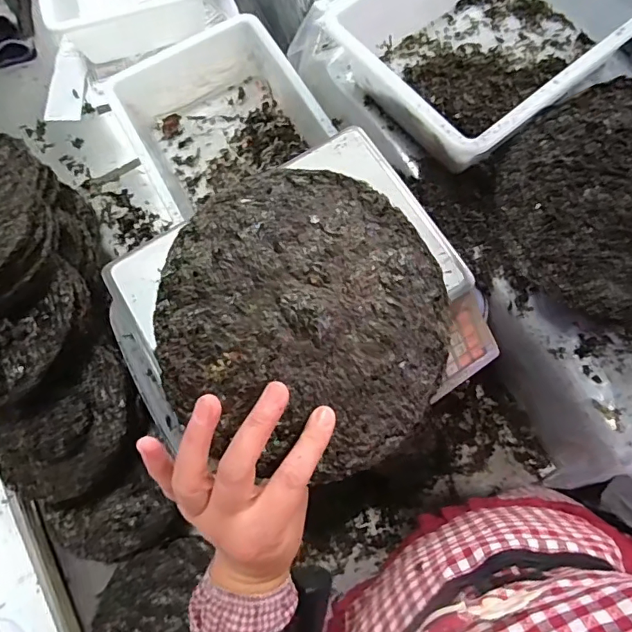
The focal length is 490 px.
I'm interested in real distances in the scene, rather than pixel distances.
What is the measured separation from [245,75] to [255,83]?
0.94 inches

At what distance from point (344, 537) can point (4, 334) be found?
1.679ft

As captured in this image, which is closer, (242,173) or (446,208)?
(446,208)

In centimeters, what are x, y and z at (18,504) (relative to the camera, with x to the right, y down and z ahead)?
(-40.4, 25.6, 71.0)

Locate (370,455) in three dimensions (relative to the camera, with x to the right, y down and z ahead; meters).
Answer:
(0.038, 0.095, 0.337)

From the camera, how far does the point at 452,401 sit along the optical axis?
711mm

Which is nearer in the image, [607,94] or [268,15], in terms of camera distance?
[607,94]

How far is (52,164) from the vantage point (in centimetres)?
88.9

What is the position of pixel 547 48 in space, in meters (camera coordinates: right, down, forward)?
(0.333, -0.383, 0.662)

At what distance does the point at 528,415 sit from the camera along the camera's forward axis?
695 millimetres

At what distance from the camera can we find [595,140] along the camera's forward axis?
404 mm

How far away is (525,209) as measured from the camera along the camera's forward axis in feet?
1.41

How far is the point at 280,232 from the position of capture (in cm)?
31.0

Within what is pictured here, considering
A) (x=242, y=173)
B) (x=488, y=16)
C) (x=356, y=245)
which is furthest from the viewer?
(x=242, y=173)

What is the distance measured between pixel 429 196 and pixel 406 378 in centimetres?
34.9

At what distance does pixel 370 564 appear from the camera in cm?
67.4

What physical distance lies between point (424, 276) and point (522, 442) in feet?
1.52

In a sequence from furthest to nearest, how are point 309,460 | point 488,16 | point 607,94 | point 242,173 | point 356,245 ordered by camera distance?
point 242,173 > point 488,16 > point 607,94 > point 356,245 > point 309,460

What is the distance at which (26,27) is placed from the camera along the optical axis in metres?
0.96

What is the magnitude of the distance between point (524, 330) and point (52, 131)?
87.5cm

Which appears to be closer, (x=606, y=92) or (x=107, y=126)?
(x=606, y=92)

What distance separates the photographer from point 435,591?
397 mm

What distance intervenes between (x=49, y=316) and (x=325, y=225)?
46.4cm
